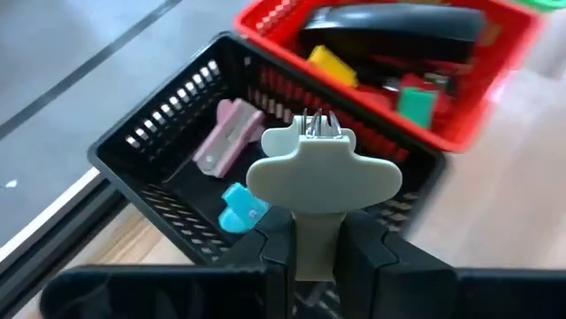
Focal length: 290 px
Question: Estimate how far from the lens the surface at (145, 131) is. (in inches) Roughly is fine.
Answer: 7

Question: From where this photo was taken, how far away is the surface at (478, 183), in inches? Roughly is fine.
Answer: 7

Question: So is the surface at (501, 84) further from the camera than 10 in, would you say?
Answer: Nope

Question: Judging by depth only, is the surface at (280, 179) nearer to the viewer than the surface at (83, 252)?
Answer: Yep

